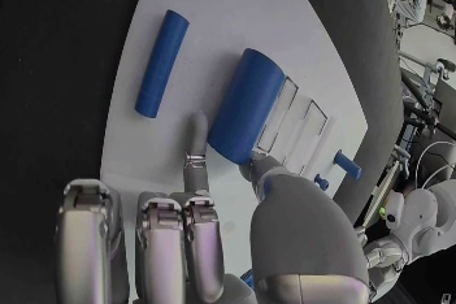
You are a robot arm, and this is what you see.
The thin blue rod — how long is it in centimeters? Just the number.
5.0
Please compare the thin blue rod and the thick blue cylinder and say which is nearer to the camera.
thin blue rod
